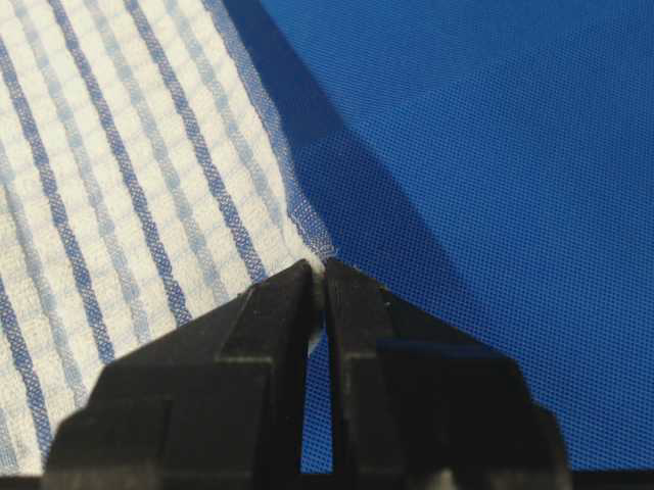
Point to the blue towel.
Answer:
(123,175)

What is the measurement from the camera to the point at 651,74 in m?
0.231
